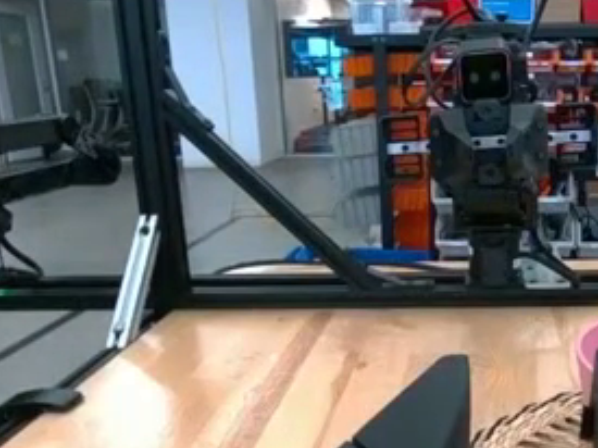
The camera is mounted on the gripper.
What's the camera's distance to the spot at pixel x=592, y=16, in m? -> 2.126 m
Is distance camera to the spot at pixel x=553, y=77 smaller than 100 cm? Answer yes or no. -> no
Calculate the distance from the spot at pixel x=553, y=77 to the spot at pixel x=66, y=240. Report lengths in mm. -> 2699 mm
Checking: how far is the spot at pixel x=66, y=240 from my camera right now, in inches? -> 155.6 in
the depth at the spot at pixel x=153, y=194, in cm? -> 79.9 cm
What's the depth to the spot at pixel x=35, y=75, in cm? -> 556.6 cm
